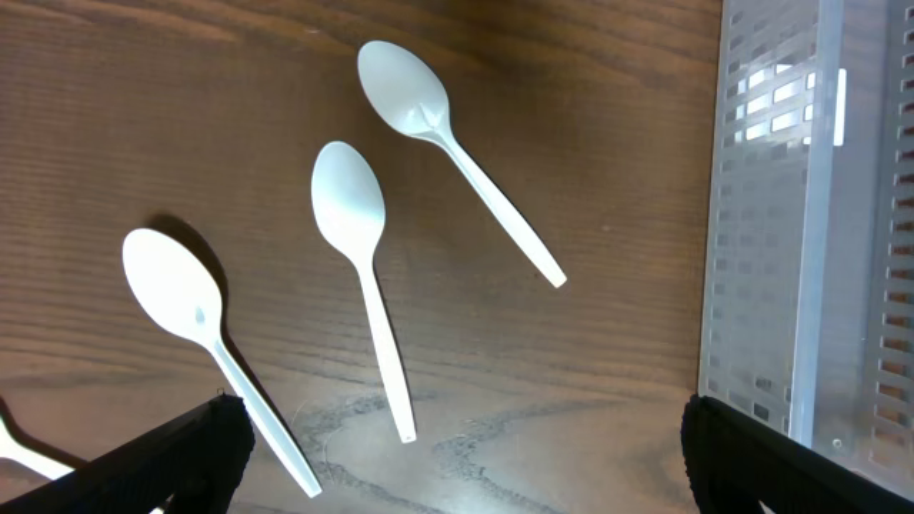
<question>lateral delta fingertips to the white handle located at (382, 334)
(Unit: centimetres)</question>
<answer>4.2 cm to the left.</answer>
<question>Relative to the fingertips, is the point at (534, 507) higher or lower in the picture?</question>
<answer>Lower.</answer>
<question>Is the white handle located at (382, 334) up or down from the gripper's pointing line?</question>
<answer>Down.</answer>
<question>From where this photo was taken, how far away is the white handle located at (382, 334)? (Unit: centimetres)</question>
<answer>25.4 cm.</answer>
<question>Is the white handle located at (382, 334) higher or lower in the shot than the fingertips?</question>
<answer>Higher.</answer>
